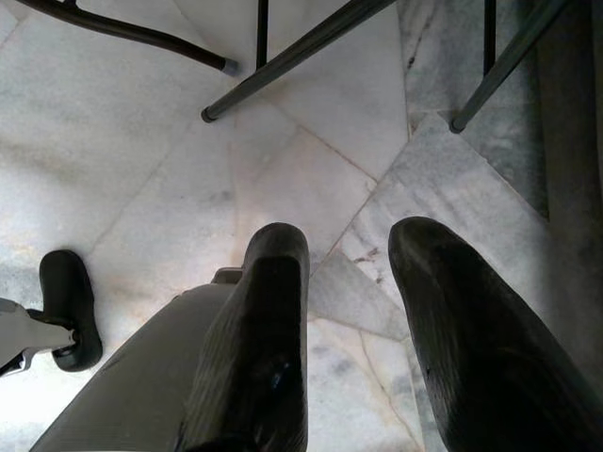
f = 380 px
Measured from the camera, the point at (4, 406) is 23.6 inches away.
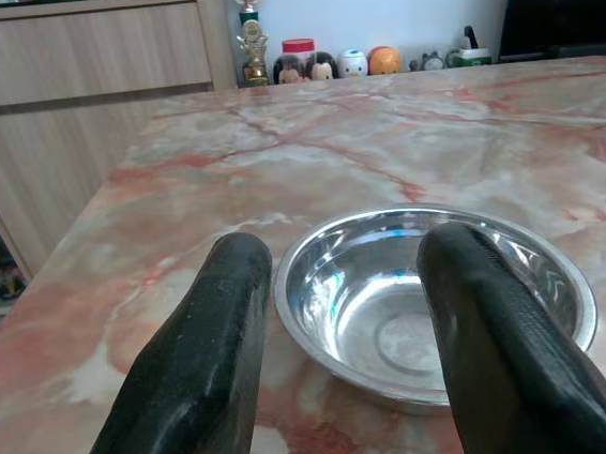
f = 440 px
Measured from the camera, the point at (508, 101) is 24.0 inches away.
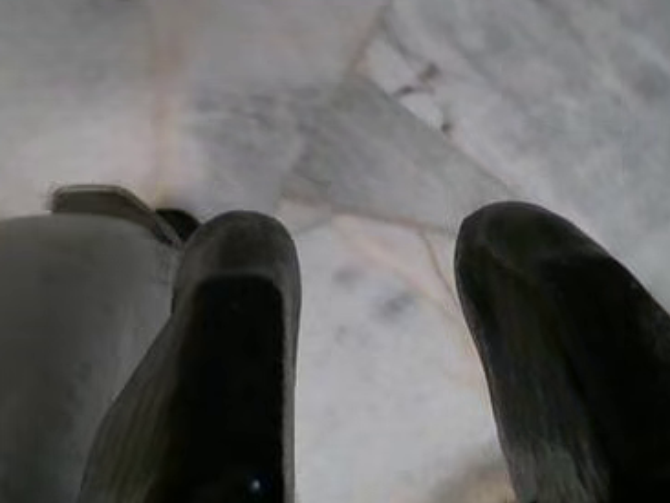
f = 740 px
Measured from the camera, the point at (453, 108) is 25.3 inches away.
